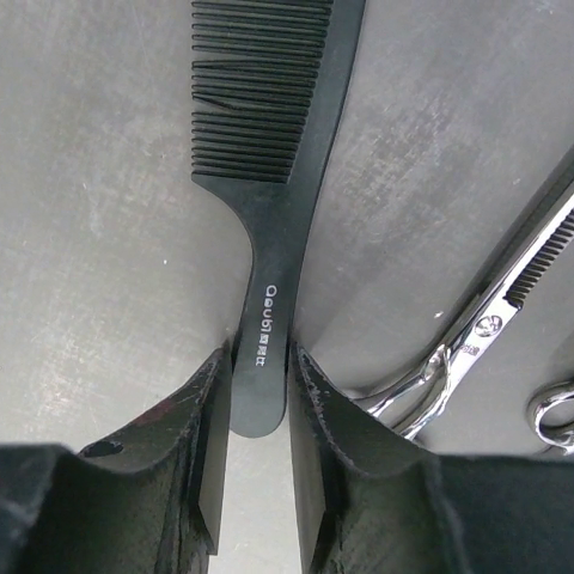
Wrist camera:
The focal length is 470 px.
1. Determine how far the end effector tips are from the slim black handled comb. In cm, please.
8.1 cm
